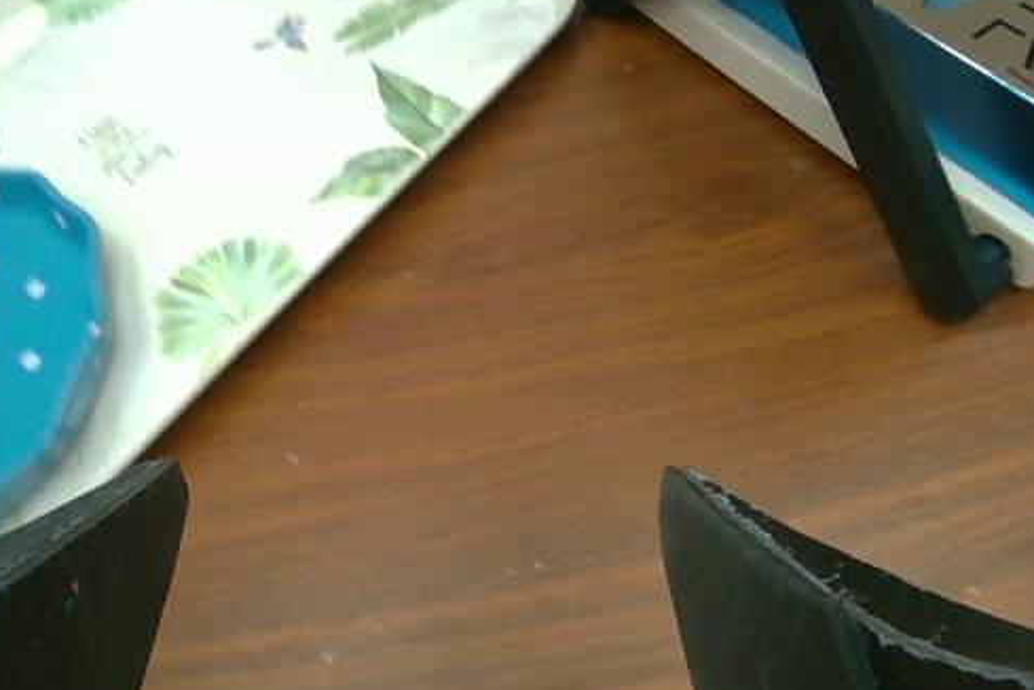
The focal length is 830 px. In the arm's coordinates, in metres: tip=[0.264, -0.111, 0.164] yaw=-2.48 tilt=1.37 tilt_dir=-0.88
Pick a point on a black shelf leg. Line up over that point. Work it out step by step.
Black shelf leg: pixel (853, 73)
Going straight down, the gripper lands at: (514, 649)
Gap right in the image ~ 0.127 m
Gap up in the image ~ 0.158 m
Image right, in the arm's axes = (cos(yaw), sin(yaw)) = (cos(-2.48), sin(-2.48)) = (-0.789, -0.614)
Image up, in the arm's axes = (-sin(yaw), cos(yaw)) = (0.614, -0.789)
Move = gap right * image right + gap up * image up = 0.127 * (-0.789, -0.614) + 0.158 * (0.614, -0.789) = (-0.003, -0.203) m
Goal = tip + move = (0.264, -0.111) + (-0.003, -0.203) = (0.261, -0.314) m
Distance to move = sqrt((-0.003)**2 + (-0.203)**2) = 0.203 m
Lined up to begin with (within 0.02 m)? 0.203 >= 0.02, so no
